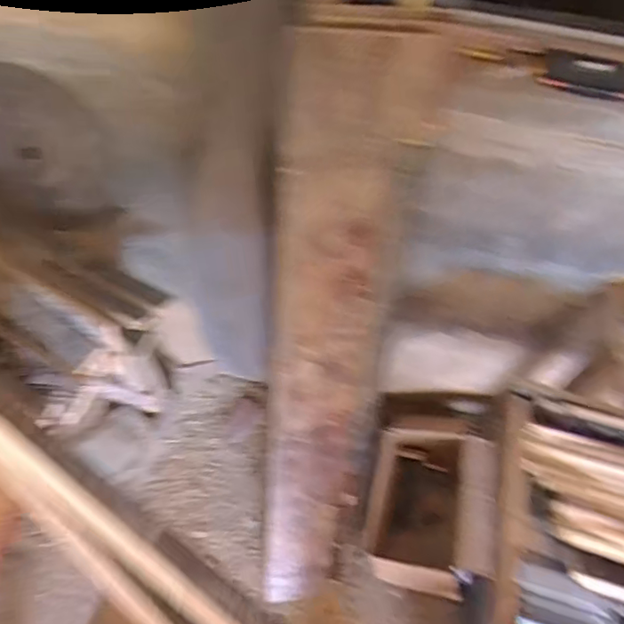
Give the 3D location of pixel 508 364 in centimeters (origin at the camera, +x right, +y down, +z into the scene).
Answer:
(46.0, 12.4, 131.6)

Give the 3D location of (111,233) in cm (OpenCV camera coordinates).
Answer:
(-36.1, -14.2, 101.4)

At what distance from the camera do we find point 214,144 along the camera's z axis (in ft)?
2.548

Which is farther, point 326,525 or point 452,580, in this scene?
point 452,580

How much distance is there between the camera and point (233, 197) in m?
0.824

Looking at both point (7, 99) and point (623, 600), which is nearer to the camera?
point (623, 600)

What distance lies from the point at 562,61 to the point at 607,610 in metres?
0.714

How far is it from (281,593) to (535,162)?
1014mm

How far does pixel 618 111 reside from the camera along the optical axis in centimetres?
70.2

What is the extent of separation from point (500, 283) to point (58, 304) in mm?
831

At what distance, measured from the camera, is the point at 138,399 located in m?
1.300

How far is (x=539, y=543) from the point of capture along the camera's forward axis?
74.5 centimetres

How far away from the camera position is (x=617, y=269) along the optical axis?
96.6cm

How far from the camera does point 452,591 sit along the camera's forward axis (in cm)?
119.8

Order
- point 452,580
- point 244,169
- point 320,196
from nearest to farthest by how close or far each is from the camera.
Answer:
1. point 320,196
2. point 244,169
3. point 452,580

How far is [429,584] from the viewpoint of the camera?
122.4 cm

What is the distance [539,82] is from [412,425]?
1.004m

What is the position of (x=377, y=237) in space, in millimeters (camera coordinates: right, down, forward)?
(78, -88, 670)

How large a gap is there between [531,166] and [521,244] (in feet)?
0.588

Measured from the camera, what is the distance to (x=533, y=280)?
3.495 feet

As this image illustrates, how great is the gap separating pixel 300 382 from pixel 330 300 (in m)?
0.153

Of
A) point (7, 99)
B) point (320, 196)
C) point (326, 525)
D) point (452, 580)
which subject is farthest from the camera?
point (452, 580)

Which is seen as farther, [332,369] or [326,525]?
[326,525]
